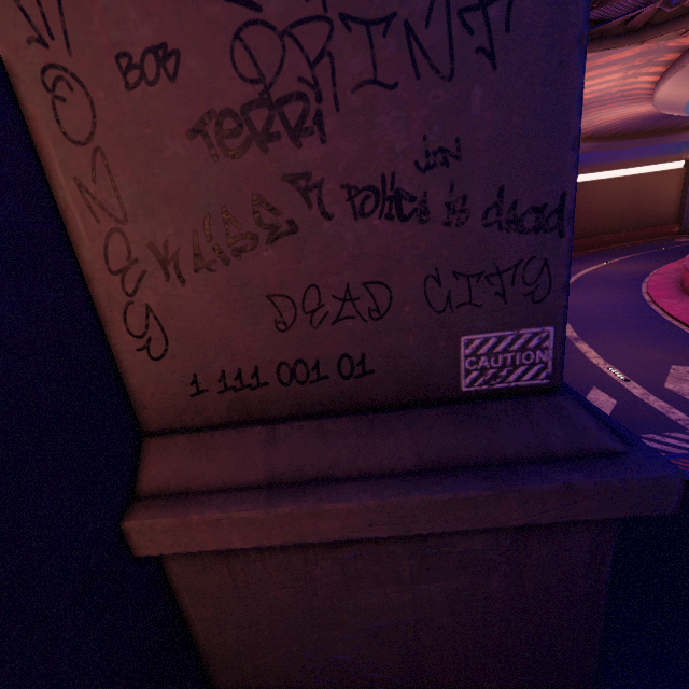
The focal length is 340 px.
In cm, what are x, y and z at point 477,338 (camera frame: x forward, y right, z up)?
(341, 132, 6)

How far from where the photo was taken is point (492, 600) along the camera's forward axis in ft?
13.0

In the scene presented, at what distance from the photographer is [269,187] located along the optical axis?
9.90ft

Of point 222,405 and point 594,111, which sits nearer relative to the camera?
point 222,405

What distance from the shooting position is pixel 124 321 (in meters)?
3.46

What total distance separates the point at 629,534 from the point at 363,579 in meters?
6.38

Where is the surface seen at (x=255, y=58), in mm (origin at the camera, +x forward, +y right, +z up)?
(2717, -700, 2254)

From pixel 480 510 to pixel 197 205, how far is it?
12.5ft

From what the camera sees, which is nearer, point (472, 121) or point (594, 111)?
point (472, 121)

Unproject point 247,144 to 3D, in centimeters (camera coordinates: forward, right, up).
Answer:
(291, -82, 169)

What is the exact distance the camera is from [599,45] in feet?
37.3

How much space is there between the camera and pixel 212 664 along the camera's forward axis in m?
4.50

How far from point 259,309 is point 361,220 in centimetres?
128

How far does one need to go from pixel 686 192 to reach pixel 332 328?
58264mm

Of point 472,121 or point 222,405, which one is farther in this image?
point 222,405

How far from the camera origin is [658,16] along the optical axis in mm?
10758

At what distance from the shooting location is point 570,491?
3.11m

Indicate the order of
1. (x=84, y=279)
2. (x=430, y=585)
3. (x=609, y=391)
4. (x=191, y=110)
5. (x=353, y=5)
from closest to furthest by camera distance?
1. (x=353, y=5)
2. (x=191, y=110)
3. (x=84, y=279)
4. (x=430, y=585)
5. (x=609, y=391)

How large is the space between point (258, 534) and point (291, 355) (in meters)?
1.78

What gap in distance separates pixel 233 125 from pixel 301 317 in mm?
1718

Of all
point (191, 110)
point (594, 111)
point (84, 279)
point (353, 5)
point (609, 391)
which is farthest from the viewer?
point (594, 111)

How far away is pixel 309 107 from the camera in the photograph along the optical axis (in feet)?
9.23

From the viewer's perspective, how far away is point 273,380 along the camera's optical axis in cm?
362
